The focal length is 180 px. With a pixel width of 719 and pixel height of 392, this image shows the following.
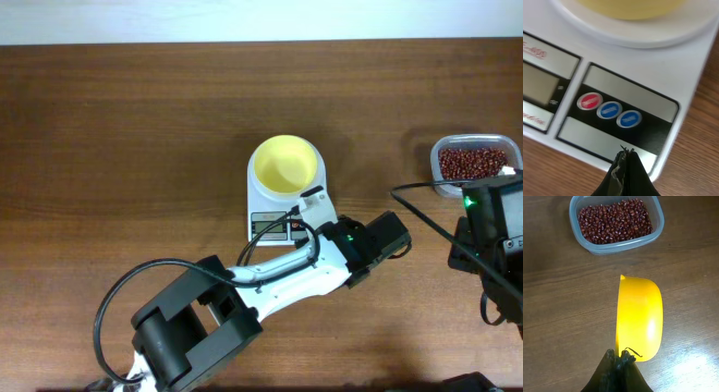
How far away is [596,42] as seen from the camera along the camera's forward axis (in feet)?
0.39

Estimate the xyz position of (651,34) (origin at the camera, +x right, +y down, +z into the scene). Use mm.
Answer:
(19, -40, 111)

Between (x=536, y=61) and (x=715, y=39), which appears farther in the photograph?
(x=715, y=39)

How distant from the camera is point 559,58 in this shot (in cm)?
11.9

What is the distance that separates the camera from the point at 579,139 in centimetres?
11.8

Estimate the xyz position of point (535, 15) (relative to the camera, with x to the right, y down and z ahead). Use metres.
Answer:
(-0.057, -0.056, 0.121)

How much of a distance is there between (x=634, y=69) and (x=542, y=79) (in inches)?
2.41

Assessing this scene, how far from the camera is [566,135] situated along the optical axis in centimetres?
11.8

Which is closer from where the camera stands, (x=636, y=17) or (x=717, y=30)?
(x=636, y=17)

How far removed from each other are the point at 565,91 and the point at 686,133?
0.315 feet

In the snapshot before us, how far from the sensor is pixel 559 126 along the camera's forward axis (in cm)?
11.8

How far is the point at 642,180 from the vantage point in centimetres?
6.3

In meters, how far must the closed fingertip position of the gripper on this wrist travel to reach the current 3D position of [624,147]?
0.02

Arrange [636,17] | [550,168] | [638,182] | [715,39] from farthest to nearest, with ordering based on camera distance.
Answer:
[715,39]
[550,168]
[636,17]
[638,182]

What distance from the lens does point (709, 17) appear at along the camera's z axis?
114 mm

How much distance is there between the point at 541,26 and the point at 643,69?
7.4cm

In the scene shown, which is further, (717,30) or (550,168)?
(717,30)

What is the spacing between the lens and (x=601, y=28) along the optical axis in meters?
0.11

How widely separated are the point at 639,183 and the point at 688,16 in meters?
0.10

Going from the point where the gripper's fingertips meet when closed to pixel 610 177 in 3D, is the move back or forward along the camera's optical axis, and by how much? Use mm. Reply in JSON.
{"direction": "back", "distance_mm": 29}

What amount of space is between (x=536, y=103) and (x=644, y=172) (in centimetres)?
8.5

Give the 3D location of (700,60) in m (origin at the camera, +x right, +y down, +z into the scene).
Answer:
(0.057, -0.027, 0.123)

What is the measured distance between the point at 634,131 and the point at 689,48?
2.76 inches

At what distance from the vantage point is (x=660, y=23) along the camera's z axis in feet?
0.36

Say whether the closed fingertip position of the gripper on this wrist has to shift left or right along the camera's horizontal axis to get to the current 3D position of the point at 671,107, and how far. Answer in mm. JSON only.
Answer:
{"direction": "right", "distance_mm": 30}

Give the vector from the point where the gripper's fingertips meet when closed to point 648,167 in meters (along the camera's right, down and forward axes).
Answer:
(0.014, 0.013, 0.022)

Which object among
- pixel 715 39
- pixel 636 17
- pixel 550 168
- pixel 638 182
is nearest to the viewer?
pixel 638 182
